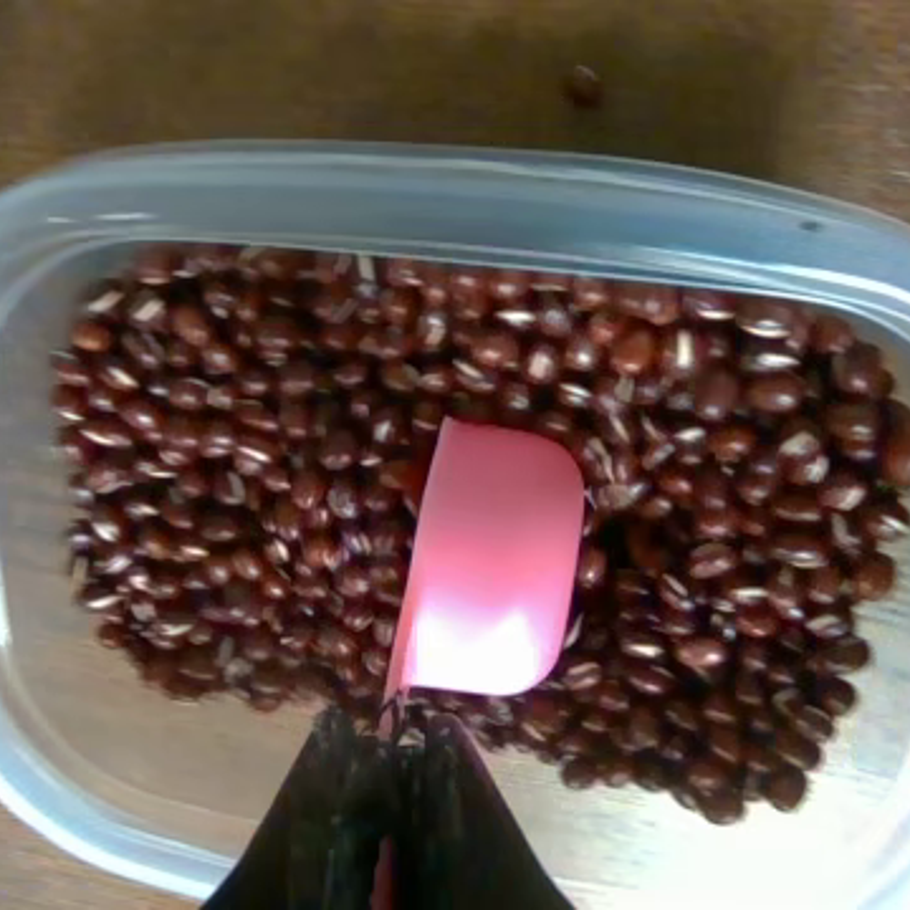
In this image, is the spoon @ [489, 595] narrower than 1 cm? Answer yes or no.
no
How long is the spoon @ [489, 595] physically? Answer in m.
0.042 m
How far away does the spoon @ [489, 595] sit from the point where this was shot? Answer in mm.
125 mm
